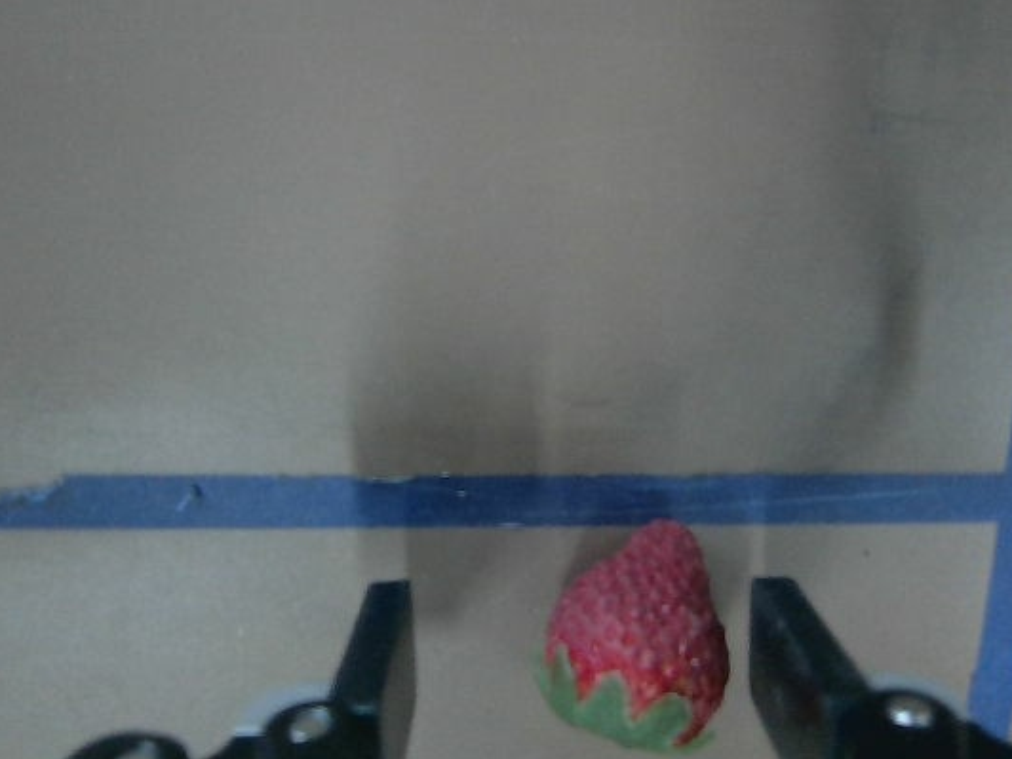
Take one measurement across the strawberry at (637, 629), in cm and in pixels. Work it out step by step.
Actual span ≈ 2.8 cm
Edges: (558, 603), (728, 659)
Span in pixels = √((728 - 558)² + (659 - 603)²) = 179 px
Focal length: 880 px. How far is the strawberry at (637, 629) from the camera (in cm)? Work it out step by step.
Depth = focal length × actual span / span in pixels = 880 × 2.8 / 179 = 13.8 cm
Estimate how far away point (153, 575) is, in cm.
15.4
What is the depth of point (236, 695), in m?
0.159
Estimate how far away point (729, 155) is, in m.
0.150
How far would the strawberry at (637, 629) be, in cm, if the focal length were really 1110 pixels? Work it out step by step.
Depth = focal length × actual span / span in pixels = 1110 × 2.8 / 179 = 17.4 cm
